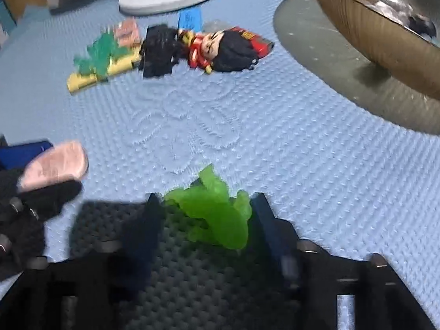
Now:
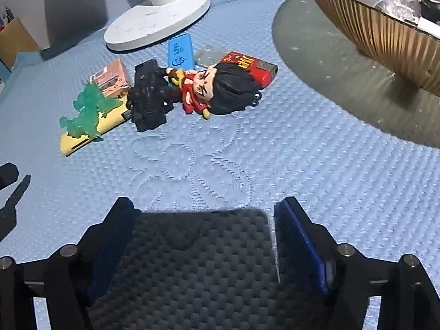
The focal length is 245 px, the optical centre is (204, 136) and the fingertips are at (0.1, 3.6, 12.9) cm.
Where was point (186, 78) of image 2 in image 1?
[196, 38]
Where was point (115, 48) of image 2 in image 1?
[129, 11]
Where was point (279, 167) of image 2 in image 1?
[267, 116]
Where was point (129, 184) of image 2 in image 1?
[131, 118]
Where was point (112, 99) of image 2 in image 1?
[125, 48]
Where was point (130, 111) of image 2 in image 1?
[141, 59]
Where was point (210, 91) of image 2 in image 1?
[215, 49]
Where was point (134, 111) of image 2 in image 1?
[144, 59]
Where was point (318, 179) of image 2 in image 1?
[298, 129]
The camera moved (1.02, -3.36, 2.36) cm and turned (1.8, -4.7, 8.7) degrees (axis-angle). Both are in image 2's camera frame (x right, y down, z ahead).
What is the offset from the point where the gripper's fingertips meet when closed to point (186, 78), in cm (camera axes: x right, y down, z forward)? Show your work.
Match in image 1: (196, 38)
Lens distortion: too large to triangulate
Estimated depth ≈ 17.7 cm
Right of the camera = (x - centre x) · depth / focal length = (186 - 204) · 17.7 / 245 = -1.3 cm
Down from the camera = (y - centre y) · depth / focal length = (78 - 136) · 17.7 / 245 = -4.2 cm
From the fingertips = (right, down, depth) - fingertips = (-1.3, -4.2, 17.7) - (0.1, 3.6, 12.9) = (-1.4, -7.8, 4.8) cm
Between the fingers? no
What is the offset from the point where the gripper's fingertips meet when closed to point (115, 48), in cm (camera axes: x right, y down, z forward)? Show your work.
Match in image 1: (129, 11)
Lens distortion: too large to triangulate
Estimated depth ≈ 28.2 cm
Right of the camera ≈ -11.3 cm
Down from the camera ≈ -11.2 cm
From the fingertips = (right, down, depth) - fingertips = (-11.3, -11.2, 28.2) - (0.1, 3.6, 12.9) = (-11.4, -14.8, 15.3) cm
Between the fingers? no
